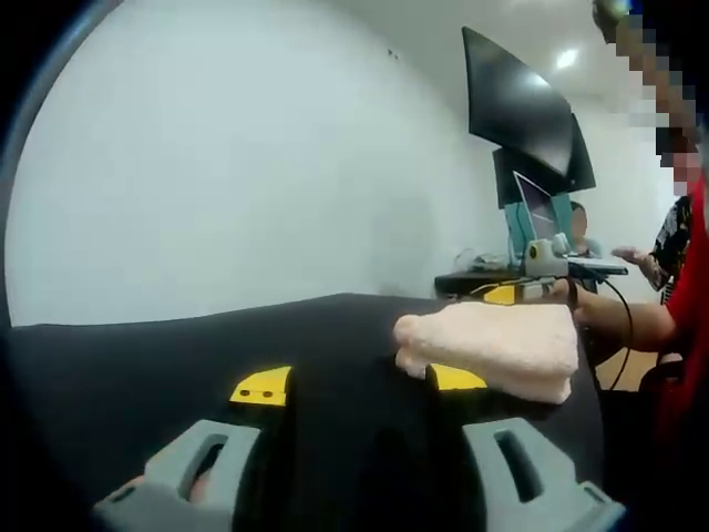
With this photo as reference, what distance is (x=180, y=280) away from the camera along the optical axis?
0.453m

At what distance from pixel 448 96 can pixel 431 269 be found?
1565 mm

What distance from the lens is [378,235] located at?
0.934 m

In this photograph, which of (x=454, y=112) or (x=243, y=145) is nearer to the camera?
(x=243, y=145)

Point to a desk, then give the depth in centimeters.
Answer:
[452,284], 123.7 centimeters

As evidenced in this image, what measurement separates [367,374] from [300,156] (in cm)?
69.3

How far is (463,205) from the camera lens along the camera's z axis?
1.508 m

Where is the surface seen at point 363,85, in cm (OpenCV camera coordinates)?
(1.4, -86.5, 88.1)

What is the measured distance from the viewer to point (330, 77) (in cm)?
75.3

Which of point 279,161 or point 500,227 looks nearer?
point 279,161

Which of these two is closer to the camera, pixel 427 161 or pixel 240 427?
pixel 240 427

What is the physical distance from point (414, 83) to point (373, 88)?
1.658 ft

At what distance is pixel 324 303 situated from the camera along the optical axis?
653mm

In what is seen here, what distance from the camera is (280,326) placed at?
1.351 feet

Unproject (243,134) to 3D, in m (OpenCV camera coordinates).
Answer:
(-0.347, -0.389, 0.550)

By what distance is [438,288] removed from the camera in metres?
1.250

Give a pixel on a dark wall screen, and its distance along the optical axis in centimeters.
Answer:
(515, 112), 44.1 centimeters

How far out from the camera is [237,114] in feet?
1.728

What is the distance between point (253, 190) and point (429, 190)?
93.0cm
